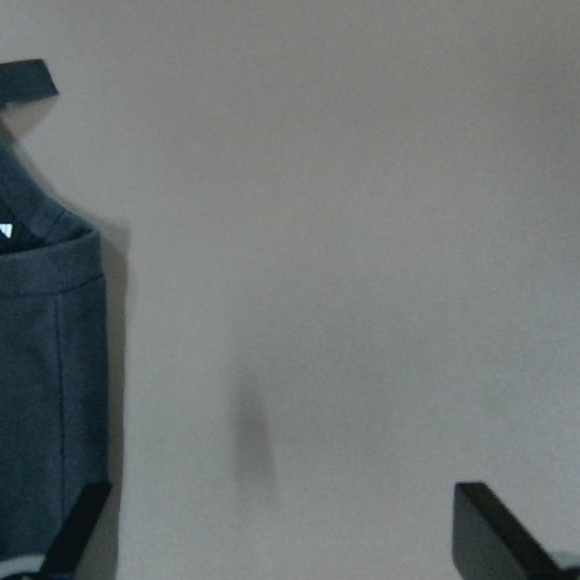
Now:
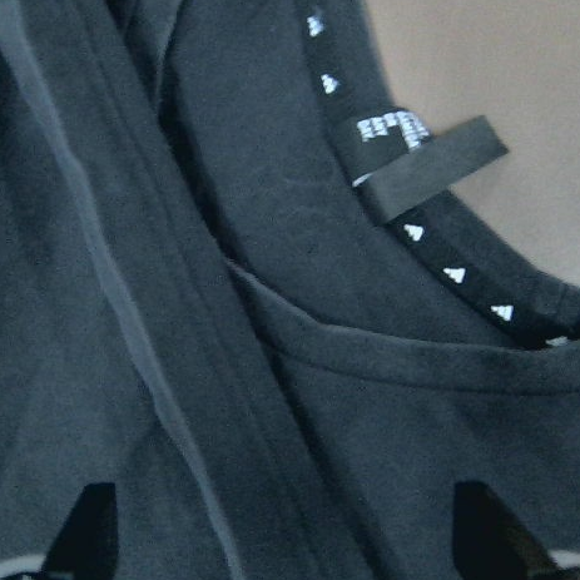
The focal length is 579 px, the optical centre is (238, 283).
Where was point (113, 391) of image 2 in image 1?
out of view
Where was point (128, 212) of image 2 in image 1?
out of view
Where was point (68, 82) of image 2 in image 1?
out of view
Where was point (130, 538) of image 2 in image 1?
out of view
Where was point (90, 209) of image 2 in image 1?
out of view
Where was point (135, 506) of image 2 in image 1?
out of view
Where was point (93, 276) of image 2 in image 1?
out of view
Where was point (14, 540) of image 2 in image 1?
out of view
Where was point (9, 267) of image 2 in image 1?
out of view
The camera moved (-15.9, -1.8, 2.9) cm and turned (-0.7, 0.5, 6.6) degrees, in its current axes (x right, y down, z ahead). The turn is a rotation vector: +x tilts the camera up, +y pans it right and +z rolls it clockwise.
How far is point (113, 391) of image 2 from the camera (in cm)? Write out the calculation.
In image 1: out of view, so can't triangulate
Estimated depth ≈ 21.8 cm
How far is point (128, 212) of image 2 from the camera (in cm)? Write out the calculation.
In image 1: out of view, so can't triangulate
Estimated depth ≈ 19.9 cm
